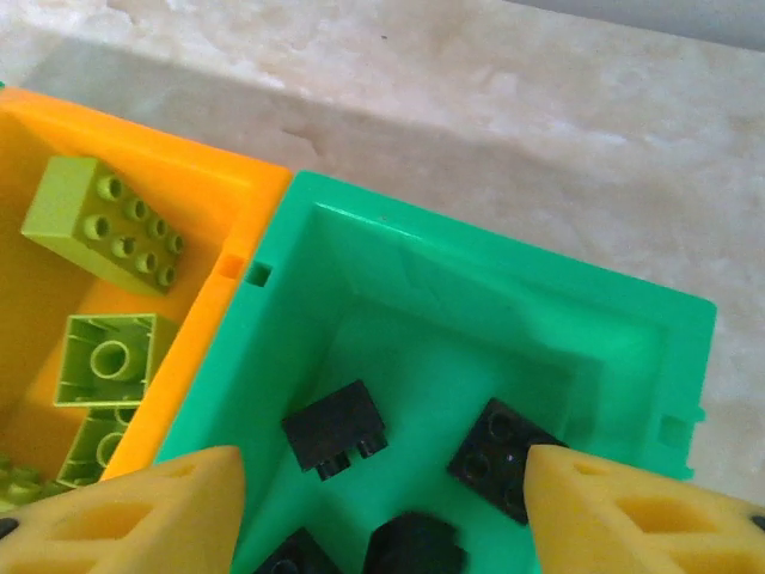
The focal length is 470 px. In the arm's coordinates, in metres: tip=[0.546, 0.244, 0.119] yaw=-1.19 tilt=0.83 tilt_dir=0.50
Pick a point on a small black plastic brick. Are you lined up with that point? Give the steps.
Small black plastic brick: pixel (490, 460)
Spot straight below the gripper: (414, 471)
Offset right in the image ~ 0.028 m
Offset up in the image ~ 0.003 m
Image right, in the arm's axes = (cos(yaw), sin(yaw)) = (cos(-1.19), sin(-1.19)) = (0.372, -0.928)
Image up, in the arm's axes = (-sin(yaw), cos(yaw)) = (0.928, 0.372)
Move = offset right * image right + offset up * image up = 0.028 * (0.372, -0.928) + 0.003 * (0.928, 0.372) = (0.013, -0.025) m
Target = tip + move = (0.546, 0.244) + (0.013, -0.025) = (0.559, 0.219) m
Distance to move = sqrt(0.013**2 + (-0.025)**2) = 0.028 m
Lined up (within 0.02 m)? 0.028 >= 0.02, so no
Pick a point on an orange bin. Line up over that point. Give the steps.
Orange bin: pixel (219, 196)
Spot straight below the gripper: (414, 471)
Offset right in the image ~ -0.059 m
Offset up in the image ~ 0.086 m
Image right, in the arm's axes = (cos(yaw), sin(yaw)) = (cos(-1.19), sin(-1.19)) = (0.372, -0.928)
Image up, in the arm's axes = (-sin(yaw), cos(yaw)) = (0.928, 0.372)
Move = offset right * image right + offset up * image up = -0.059 * (0.372, -0.928) + 0.086 * (0.928, 0.372) = (0.058, 0.087) m
Target = tip + move = (0.546, 0.244) + (0.058, 0.087) = (0.604, 0.331) m
Distance to move = sqrt(0.058**2 + 0.087**2) = 0.105 m
Lined up to begin with (within 0.02 m)? 0.105 >= 0.02, so no
